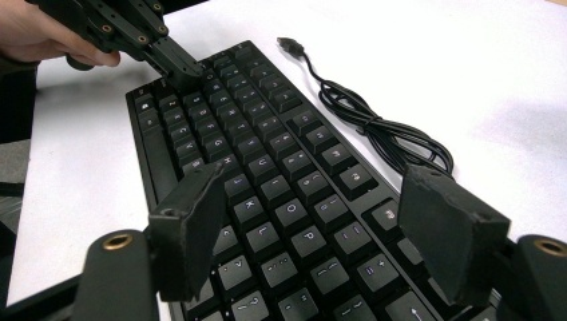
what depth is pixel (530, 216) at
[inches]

6 in

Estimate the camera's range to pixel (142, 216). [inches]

8 in

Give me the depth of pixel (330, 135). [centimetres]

18 cm

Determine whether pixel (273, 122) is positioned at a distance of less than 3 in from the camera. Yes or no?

no

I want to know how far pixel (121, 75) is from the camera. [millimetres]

318 mm

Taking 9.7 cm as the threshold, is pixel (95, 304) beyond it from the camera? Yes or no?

no

